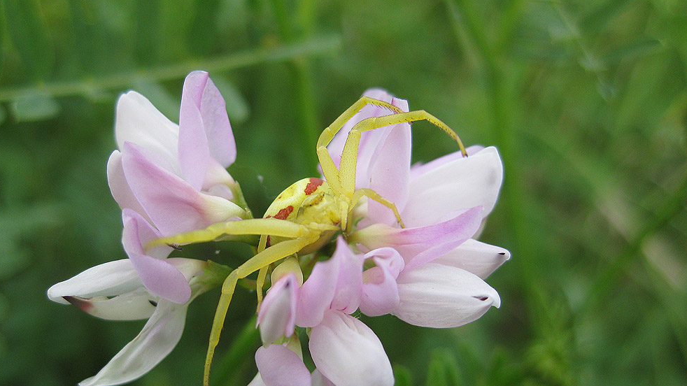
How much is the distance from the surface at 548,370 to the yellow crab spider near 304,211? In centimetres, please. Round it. 3 cm
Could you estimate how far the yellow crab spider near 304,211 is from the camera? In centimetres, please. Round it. 6 cm
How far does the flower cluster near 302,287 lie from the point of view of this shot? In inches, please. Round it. 2 in
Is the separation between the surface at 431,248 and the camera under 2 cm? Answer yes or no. No
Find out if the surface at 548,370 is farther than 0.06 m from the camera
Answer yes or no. Yes
